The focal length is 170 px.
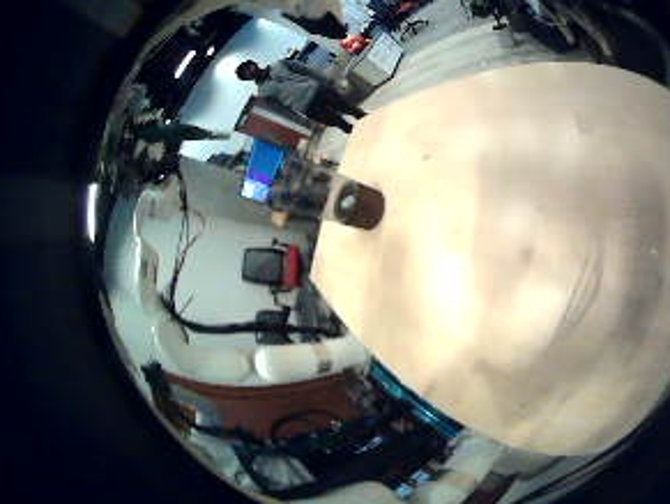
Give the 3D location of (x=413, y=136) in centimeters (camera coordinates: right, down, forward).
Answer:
(18.1, -29.4, 34.4)

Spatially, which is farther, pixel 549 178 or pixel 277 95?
pixel 277 95

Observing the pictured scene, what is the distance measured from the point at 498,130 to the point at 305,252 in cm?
267.6

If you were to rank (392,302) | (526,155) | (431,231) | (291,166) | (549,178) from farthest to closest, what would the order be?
(392,302)
(291,166)
(431,231)
(526,155)
(549,178)

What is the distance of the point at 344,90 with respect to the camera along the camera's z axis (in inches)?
80.64

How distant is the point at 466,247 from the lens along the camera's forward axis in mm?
224

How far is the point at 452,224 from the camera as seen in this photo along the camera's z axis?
24.8 centimetres

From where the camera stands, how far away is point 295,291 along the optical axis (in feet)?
7.539

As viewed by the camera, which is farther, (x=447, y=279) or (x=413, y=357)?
(x=413, y=357)

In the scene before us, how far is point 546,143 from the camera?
85 millimetres

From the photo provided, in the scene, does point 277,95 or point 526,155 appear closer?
point 526,155

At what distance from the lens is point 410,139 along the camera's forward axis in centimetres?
35.1

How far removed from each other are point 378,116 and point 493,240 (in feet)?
1.942

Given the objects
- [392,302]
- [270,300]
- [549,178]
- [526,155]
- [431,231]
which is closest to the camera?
[549,178]

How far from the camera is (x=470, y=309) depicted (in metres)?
0.211

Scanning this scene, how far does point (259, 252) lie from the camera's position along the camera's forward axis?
89.11 inches

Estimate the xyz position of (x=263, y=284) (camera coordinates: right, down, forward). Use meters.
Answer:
(-0.882, 0.400, 2.179)

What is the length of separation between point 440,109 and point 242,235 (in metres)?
2.667

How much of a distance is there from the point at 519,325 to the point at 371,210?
0.371 m

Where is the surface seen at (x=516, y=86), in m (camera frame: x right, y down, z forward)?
(0.310, -0.313, 0.096)

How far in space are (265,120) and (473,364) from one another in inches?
177.85

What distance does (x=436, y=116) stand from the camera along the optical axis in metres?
0.280

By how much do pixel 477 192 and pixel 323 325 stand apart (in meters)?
1.839
